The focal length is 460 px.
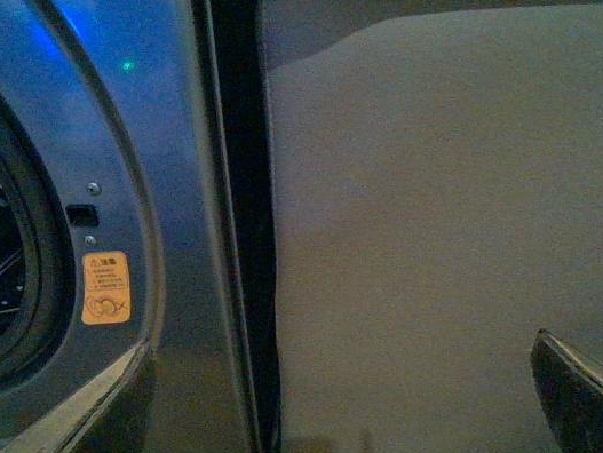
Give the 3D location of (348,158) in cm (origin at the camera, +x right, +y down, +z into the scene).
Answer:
(2.8, -4.0, 27.3)

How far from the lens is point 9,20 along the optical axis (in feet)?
0.741

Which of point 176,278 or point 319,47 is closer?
point 319,47

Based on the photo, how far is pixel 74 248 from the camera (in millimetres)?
298

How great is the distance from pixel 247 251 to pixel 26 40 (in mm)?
173

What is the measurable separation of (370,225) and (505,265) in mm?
96

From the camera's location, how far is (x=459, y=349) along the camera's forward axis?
339mm

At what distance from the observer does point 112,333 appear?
0.333 m

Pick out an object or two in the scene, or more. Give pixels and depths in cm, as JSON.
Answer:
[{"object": "orange sticker", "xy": [106, 287], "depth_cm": 31.2}, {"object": "plain grey panel", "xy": [455, 251], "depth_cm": 29.9}]

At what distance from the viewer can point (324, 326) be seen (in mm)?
340

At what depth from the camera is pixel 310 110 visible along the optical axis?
0.860 ft

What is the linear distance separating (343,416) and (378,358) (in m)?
0.074

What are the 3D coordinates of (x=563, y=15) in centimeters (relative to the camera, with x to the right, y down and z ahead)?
(13.1, -10.6, 23.2)

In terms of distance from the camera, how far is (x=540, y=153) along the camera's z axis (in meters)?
0.265

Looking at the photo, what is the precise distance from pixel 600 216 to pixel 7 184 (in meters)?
0.368

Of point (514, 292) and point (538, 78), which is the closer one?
point (538, 78)

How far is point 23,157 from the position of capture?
268 millimetres

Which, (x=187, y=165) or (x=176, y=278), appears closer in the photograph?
(x=187, y=165)
